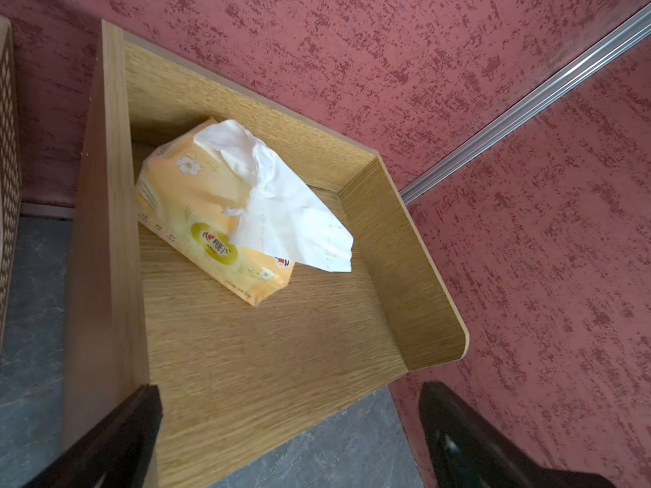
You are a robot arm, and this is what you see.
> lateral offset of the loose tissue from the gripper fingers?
0.5 cm left.
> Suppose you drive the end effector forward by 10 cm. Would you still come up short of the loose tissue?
Yes.
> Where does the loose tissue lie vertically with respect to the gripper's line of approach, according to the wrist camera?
1.4 cm up.
